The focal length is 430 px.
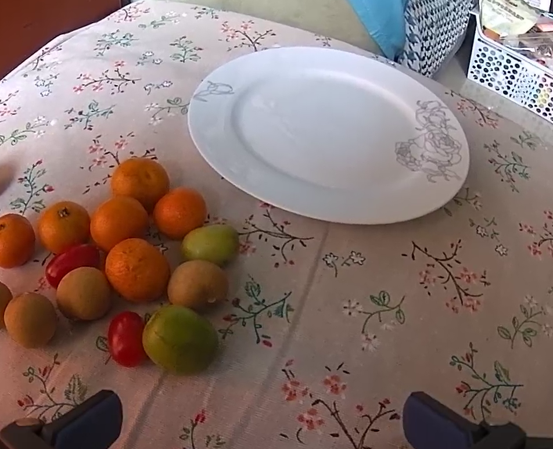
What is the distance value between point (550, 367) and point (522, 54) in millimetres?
1098

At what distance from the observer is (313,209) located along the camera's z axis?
0.24m

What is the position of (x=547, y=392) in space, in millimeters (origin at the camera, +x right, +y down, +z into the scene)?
(153, 87, 194)

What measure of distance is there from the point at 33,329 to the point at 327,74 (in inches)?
11.68

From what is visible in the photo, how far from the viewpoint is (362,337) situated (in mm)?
208

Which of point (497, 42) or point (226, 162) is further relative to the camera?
point (497, 42)

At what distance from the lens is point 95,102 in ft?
1.07

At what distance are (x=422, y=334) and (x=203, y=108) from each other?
0.21 m

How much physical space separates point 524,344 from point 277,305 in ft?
0.48

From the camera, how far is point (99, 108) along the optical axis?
32.1 cm

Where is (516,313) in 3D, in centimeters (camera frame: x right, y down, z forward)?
(14.5, 4.8, 22.8)

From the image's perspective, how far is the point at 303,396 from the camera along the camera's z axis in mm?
183

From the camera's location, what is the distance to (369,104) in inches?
13.24

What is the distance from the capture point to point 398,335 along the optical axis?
21.1 centimetres

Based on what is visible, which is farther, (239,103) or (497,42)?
(497,42)

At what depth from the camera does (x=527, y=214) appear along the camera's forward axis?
0.29 m

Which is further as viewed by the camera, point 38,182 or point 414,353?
point 38,182

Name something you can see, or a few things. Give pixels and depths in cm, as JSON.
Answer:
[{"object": "empty white plate", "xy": [326, 135], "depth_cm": 30.4}, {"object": "white basket", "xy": [529, 72], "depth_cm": 101.3}, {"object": "floral tablecloth", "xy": [385, 310], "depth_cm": 22.0}]
